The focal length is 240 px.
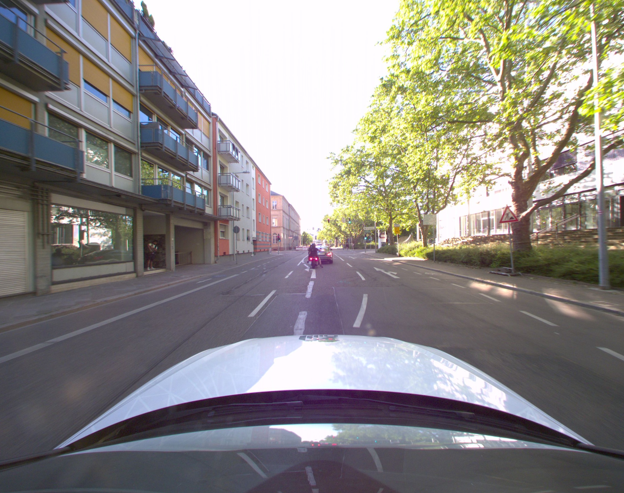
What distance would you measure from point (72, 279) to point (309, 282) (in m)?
8.53

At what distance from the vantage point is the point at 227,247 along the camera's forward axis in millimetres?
22420

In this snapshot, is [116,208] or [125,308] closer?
[125,308]

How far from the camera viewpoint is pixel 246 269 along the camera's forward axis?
1648cm

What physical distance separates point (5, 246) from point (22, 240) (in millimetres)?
408

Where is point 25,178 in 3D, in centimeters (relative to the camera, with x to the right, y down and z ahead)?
(-848, -199, 719)

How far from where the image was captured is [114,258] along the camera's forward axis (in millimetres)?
11590

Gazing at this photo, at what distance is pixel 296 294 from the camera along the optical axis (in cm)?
730

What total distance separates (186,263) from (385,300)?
18135mm

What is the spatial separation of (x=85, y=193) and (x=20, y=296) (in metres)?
3.95

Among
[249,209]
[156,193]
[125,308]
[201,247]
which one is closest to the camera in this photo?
[125,308]

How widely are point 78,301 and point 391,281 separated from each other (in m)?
10.3

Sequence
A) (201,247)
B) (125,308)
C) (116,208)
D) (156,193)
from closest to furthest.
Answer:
(125,308) → (116,208) → (156,193) → (201,247)

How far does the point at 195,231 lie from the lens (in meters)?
19.7

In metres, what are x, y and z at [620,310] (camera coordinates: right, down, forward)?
(6.77, 1.39, 5.15)

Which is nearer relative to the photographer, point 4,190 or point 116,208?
point 4,190

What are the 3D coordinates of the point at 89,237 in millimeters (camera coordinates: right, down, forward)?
(-8642, -347, 9413)

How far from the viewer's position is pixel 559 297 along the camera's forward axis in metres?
6.55

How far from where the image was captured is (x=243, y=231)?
27627mm

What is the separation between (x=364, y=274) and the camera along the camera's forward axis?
12020mm

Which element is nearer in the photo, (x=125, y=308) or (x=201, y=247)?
(x=125, y=308)

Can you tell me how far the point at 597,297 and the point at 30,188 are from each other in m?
16.5

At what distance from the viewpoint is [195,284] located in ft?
35.1
